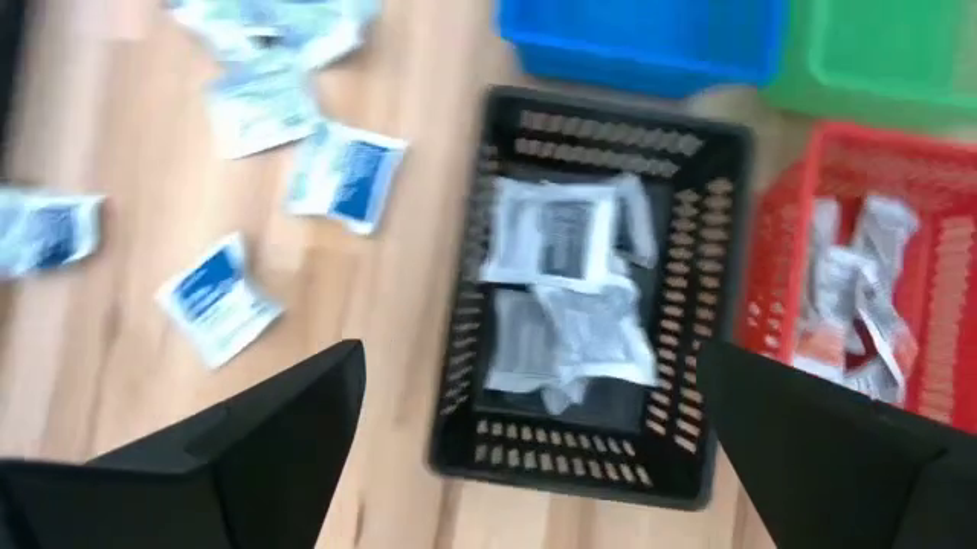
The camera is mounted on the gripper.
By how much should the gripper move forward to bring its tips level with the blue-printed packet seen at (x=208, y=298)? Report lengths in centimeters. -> 12 centimeters
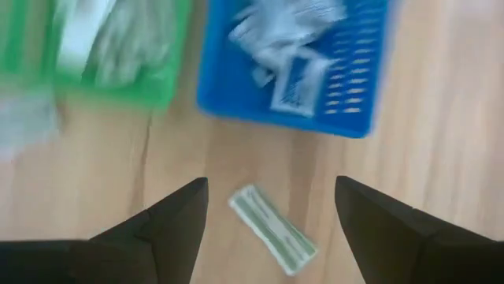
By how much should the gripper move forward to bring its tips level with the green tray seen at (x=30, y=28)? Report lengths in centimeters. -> 10 centimeters
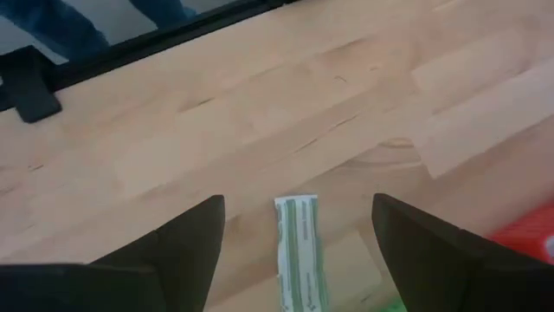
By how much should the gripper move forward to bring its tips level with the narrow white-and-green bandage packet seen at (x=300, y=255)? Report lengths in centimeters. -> 8 centimeters
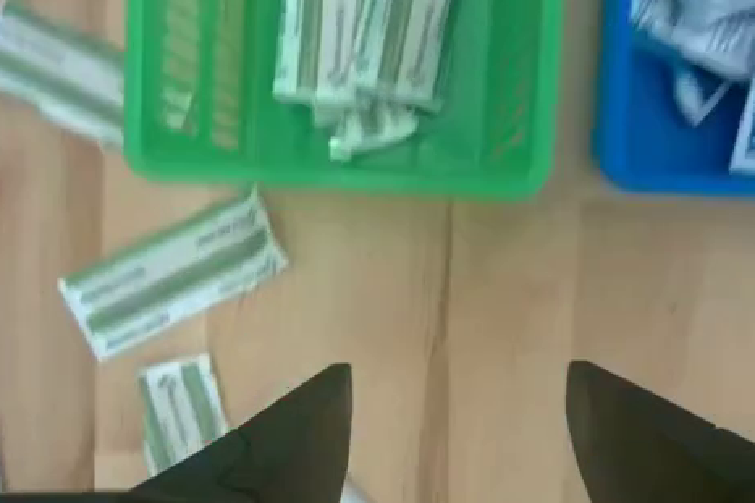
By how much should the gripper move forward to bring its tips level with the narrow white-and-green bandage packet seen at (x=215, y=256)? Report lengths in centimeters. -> 9 centimeters
